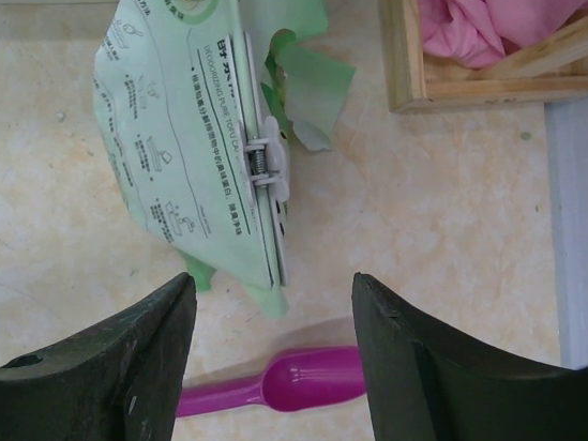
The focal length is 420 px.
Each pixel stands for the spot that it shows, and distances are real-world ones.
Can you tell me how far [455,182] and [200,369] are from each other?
0.348 m

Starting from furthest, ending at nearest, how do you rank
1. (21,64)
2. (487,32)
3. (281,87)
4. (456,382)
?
(487,32) > (21,64) > (281,87) > (456,382)

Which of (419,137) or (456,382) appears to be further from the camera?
(419,137)

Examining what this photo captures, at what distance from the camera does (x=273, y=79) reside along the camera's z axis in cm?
30.2

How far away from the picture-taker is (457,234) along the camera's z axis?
1.595 ft

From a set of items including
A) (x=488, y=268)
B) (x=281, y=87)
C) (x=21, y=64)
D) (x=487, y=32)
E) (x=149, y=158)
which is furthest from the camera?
(x=488, y=268)

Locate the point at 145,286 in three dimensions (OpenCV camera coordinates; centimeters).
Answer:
(-14.8, 6.6, 41.3)

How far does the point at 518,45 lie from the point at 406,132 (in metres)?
0.146

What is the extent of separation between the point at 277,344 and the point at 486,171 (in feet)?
1.019

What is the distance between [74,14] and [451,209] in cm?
44.0

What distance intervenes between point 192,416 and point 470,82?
0.444 meters

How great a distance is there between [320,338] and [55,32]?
403mm

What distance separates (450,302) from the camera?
0.486m

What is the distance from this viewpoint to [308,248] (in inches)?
17.65

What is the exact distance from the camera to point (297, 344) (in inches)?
17.62

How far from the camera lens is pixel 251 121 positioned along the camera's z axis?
9.12 inches

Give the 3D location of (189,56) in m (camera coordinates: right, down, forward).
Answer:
(-0.067, -0.104, 0.265)

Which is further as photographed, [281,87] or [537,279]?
[537,279]

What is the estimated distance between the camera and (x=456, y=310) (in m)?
0.488

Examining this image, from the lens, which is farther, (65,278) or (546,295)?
(546,295)

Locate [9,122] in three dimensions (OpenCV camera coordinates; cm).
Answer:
(-26.6, -9.2, 38.4)

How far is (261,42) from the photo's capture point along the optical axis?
0.886 feet

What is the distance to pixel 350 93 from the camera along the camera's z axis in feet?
1.495
